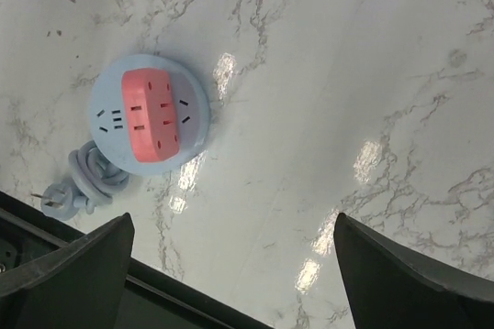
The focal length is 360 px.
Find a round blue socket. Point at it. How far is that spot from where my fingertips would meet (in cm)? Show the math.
Where the fingertips would meet: at (232, 225), depth ≈ 14.9 cm
Round blue socket: at (190, 100), depth ≈ 28.6 cm
Forward = object depth - fingertip depth = 28.6 - 14.9 = 13.7 cm
Right of the fingertips ≈ -3.5 cm
Down from the fingertips ≈ -8.0 cm
Distance = sqrt(forward^2 + right^2 + down^2) = sqrt(13.7^2 + (-3.5)^2 + (-8.0)^2) = 16.2 cm
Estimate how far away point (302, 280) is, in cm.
33.2
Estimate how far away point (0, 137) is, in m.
0.372
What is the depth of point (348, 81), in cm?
28.3
